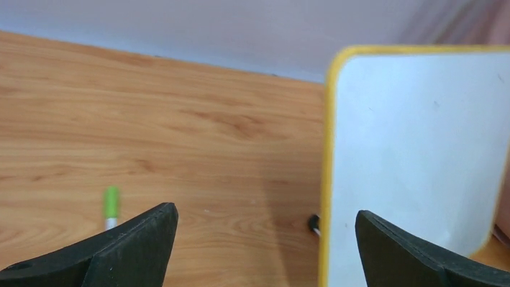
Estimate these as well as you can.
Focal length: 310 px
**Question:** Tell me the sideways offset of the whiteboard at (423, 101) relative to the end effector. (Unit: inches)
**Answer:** 5.3 in to the right, roughly.

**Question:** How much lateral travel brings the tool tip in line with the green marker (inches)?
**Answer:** Around 6.9 in to the left.

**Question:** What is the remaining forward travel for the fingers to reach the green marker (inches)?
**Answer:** It's 4.8 in.

